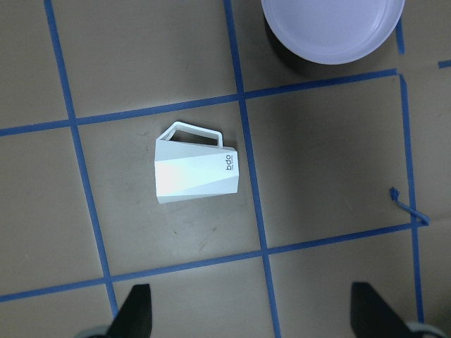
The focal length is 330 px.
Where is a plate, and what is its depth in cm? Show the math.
Pixel: (328, 32)
Opposite edges: (273, 32), (391, 32)
Size in the image = 391 - 273 = 118 px
Real size ~ 16.1 cm
Distance = focal length * real size / size in the image = 330 * 16.1 / 118 = 45.0 cm
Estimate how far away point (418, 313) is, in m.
0.538
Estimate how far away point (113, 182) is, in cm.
47.1
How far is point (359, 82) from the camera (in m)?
0.477
